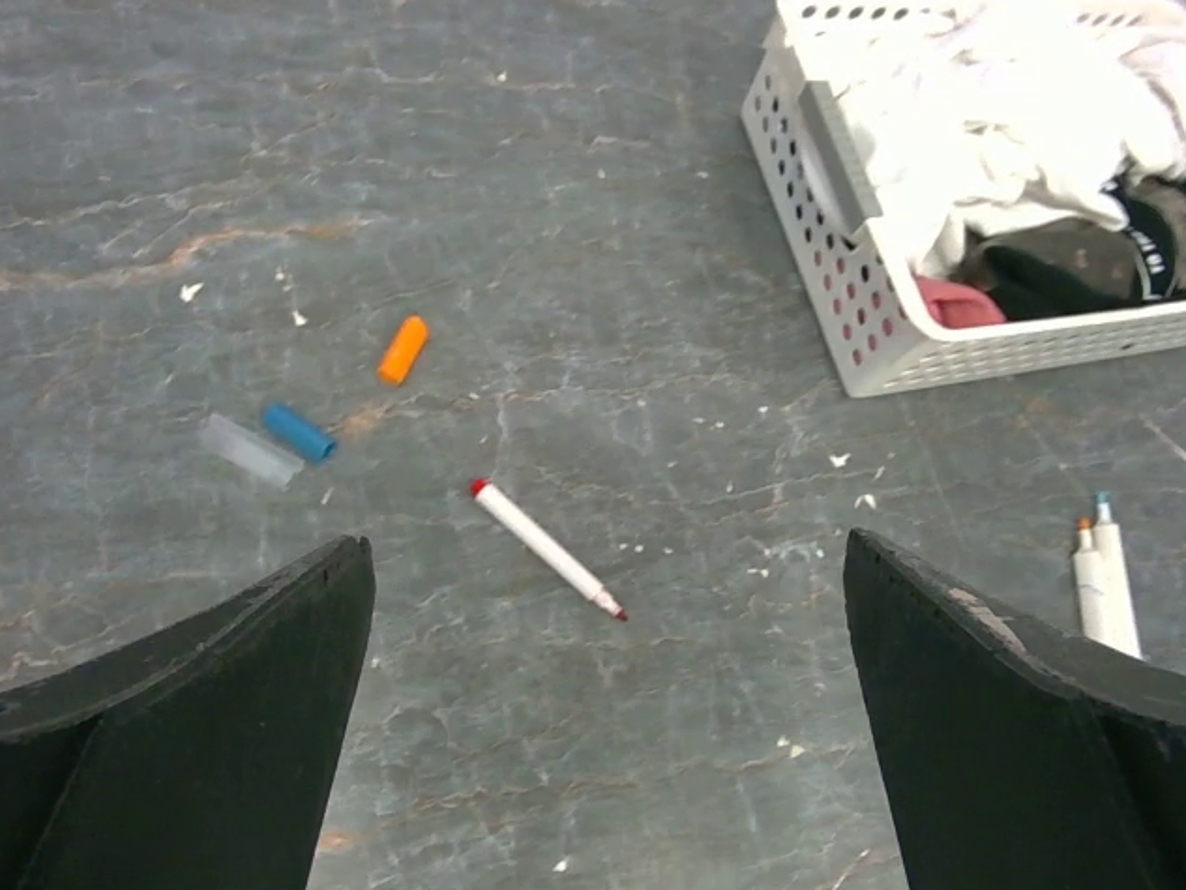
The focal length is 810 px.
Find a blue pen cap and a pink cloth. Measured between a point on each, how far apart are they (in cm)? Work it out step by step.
Blue pen cap: at (287, 426), depth ≈ 33.6 cm
Pink cloth: at (960, 308), depth ≈ 35.7 cm
Difference across the image ≈ 29.4 cm
Depth difference = 35.7 − 33.6 = 2.1 cm
Straight-line distance = √(difference across the image² + depth difference²) = √(29.4² + 2.1²) = 29.5 cm
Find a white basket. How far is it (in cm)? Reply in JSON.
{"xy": [894, 351], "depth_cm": 37.5}
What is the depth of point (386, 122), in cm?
41.4
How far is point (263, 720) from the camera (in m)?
0.101
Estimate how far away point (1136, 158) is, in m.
0.421
